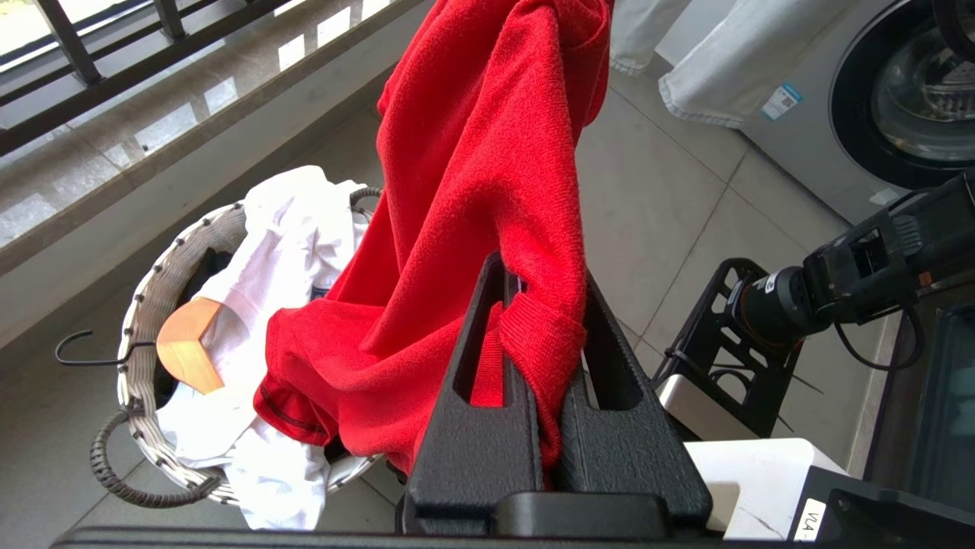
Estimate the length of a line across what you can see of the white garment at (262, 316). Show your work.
Physical span ≈ 39.4 cm
Endpoints: (235, 494), (284, 173)
Span in the image = √((284 − 235)² + (494 − 173)²) = 325 px
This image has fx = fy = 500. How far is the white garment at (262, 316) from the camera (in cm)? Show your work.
Distance from the camera = focal length × physical span / span in the image = 500 × 39.4 / 325 = 60.6 cm
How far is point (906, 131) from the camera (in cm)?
128.5
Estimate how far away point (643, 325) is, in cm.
119.4
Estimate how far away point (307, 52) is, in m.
0.848
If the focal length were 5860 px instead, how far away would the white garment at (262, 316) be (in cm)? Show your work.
Distance from the camera = focal length × physical span / span in the image = 5860 × 39.4 / 325 = 710.4 cm
